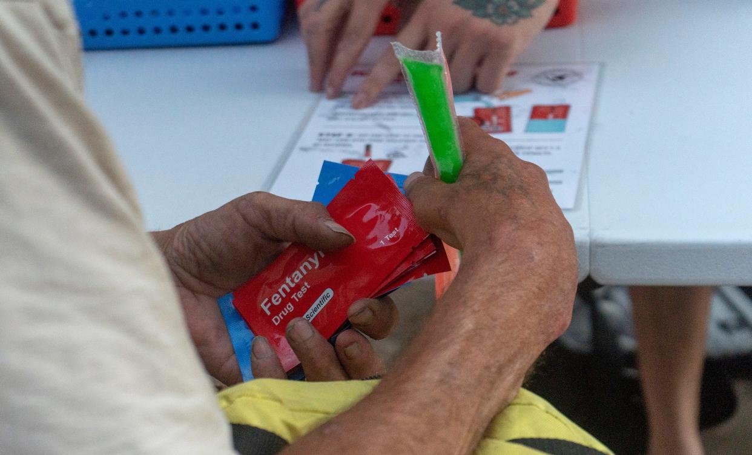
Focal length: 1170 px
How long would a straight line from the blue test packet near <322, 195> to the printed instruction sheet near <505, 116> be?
Best guess: 9 inches.
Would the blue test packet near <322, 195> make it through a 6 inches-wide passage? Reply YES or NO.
YES
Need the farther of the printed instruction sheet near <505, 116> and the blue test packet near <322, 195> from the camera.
That's the printed instruction sheet.
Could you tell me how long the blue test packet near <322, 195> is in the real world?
5 inches or so.
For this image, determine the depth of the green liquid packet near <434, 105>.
23 inches.
